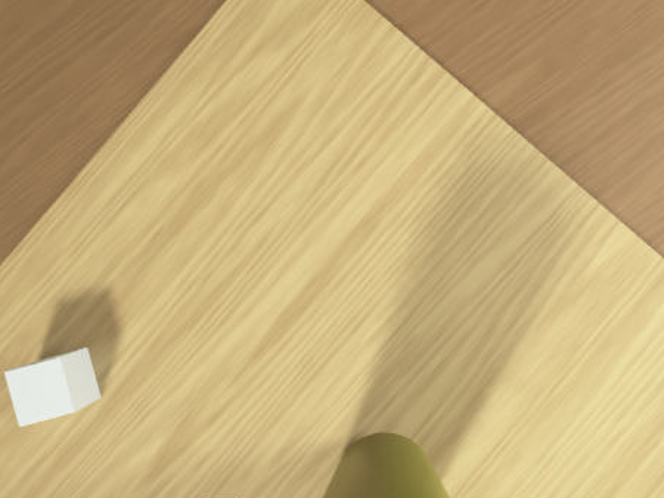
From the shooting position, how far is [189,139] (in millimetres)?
303

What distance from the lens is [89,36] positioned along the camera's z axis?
30.9cm

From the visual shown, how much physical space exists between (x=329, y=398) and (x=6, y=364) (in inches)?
6.57

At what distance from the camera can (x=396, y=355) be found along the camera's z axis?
29.5 cm

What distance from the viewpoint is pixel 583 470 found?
288 mm

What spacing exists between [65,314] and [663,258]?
0.307 meters

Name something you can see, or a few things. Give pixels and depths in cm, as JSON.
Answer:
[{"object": "block", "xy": [52, 386], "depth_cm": 28.1}]

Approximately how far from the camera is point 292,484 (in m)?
0.299

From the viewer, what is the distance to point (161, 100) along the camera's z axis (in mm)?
305

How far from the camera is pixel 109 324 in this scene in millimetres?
307

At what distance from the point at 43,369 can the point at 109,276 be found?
0.175 ft

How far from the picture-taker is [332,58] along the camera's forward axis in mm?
298

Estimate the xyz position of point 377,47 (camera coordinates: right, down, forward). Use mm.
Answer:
(23, -103, 296)

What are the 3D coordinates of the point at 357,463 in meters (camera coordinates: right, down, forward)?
(0.011, 0.092, 0.248)
